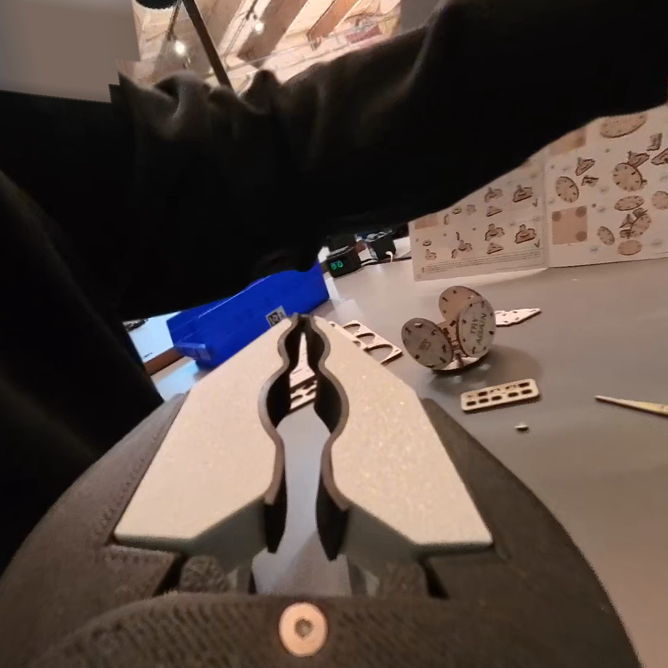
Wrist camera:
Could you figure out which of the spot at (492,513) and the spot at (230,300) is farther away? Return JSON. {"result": "spot at (230,300)"}
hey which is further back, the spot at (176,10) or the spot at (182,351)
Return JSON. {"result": "spot at (176,10)"}
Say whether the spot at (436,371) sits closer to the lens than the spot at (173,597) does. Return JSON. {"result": false}
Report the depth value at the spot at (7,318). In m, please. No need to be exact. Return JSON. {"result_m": 0.21}
